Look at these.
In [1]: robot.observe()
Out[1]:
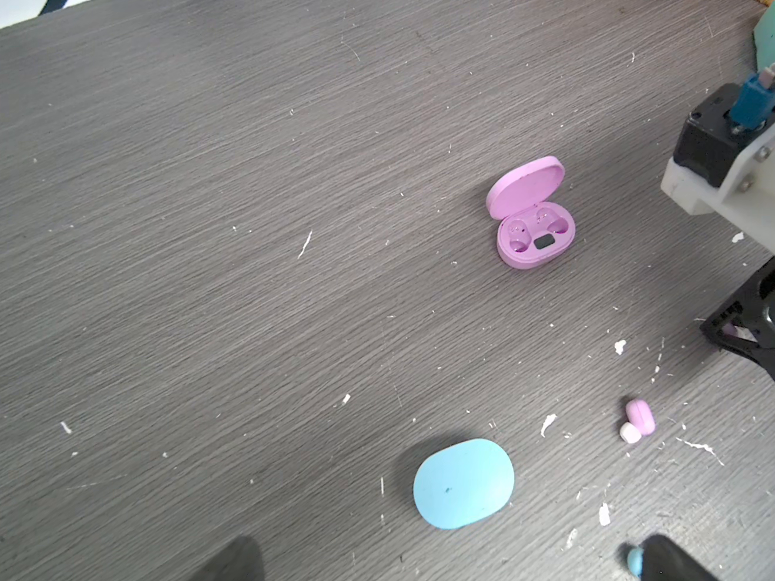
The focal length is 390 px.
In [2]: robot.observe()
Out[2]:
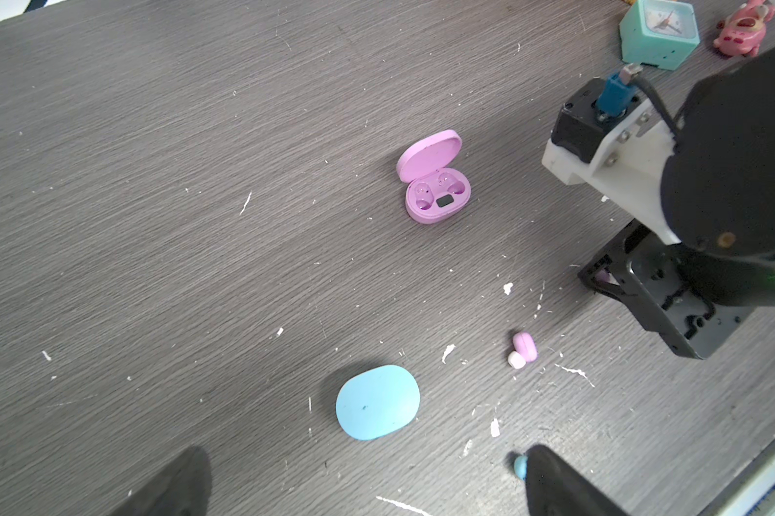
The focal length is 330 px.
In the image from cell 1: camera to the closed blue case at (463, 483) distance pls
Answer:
approximately 22.1 centimetres
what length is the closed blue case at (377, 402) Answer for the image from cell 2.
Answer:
approximately 5.9 centimetres
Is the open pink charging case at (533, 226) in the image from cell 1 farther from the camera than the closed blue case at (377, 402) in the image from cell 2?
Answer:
yep
